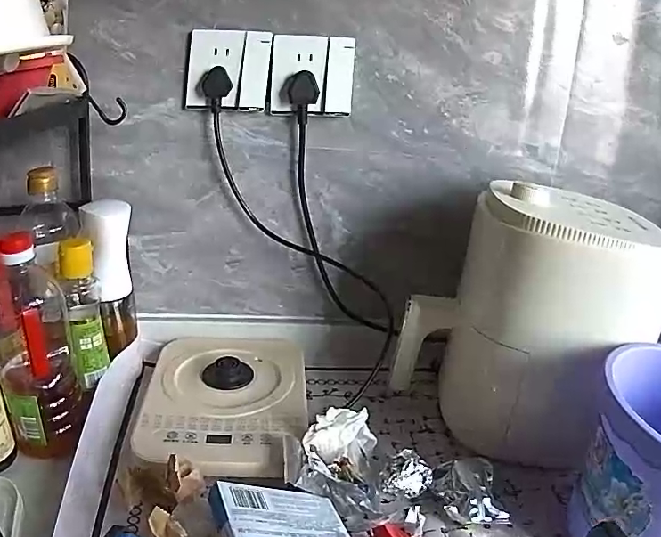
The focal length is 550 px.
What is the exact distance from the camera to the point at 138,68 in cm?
54.9

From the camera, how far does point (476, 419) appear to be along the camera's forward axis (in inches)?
20.22

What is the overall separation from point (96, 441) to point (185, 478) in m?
0.135

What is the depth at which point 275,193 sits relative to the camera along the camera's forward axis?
0.618 meters

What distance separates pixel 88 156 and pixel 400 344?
1.313 ft

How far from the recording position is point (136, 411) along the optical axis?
0.555m

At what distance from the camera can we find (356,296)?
67.4 centimetres

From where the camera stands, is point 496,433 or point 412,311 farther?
point 412,311

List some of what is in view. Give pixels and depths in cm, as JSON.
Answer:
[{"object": "flat blue carton", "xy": [278, 519], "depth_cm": 37.9}]

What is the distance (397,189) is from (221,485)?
15.27 inches

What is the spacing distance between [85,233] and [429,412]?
42.5 centimetres

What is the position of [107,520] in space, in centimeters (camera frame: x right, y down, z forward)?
(-19.6, 20.7, 40.7)

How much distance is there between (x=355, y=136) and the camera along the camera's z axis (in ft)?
1.979

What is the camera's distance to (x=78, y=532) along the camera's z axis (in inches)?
14.94

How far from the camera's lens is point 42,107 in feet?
1.356

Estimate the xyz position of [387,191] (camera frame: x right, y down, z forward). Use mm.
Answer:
(65, -90, 630)

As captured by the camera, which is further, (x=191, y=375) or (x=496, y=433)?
(x=191, y=375)

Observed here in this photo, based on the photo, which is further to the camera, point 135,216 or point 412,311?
point 135,216
